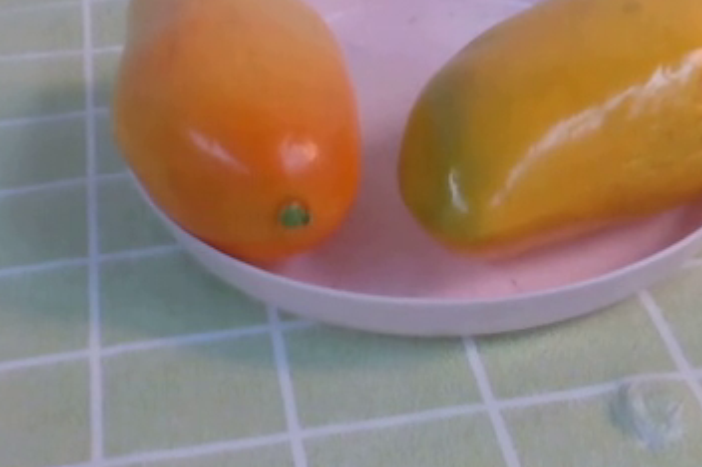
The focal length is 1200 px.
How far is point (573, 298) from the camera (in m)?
0.29
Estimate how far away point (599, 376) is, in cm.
29.1
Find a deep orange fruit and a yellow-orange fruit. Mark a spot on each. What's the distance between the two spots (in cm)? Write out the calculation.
Deep orange fruit: pixel (232, 102), depth ≈ 28.9 cm
Yellow-orange fruit: pixel (597, 102), depth ≈ 27.9 cm
Gap in the image plane ≈ 8.5 cm
Depth gap = 28.9 - 27.9 = 1.0 cm
Total distance = √(gap in the image plane² + depth gap²) = √(8.5² + 1.0²) = 8.6 cm
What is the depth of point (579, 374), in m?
0.29
